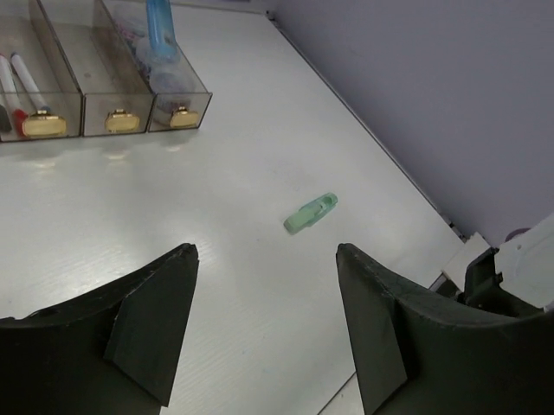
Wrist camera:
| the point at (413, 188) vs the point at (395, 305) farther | The point at (413, 188) |
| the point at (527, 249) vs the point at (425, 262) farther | The point at (425, 262) |
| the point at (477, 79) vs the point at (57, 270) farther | The point at (477, 79) |
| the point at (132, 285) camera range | 9.4 centimeters |
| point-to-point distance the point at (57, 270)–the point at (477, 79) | 70.3 centimeters |
